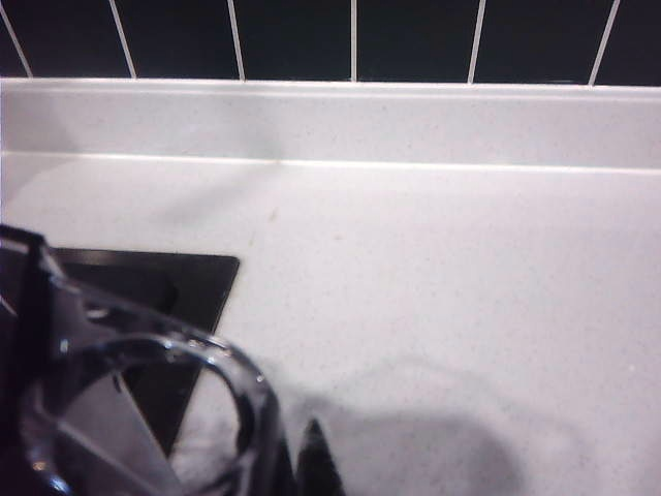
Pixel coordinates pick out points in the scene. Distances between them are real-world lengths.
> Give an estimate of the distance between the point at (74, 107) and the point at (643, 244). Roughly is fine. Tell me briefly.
Roughly 38 cm.
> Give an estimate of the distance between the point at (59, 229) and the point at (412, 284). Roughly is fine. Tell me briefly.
Roughly 22 cm.
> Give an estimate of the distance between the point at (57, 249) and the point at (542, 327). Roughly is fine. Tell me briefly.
Roughly 27 cm.
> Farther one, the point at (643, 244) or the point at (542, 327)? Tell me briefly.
It would be the point at (643, 244).
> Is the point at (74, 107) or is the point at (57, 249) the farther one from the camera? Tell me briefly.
The point at (74, 107) is further away.
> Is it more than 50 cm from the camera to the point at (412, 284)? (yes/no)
no
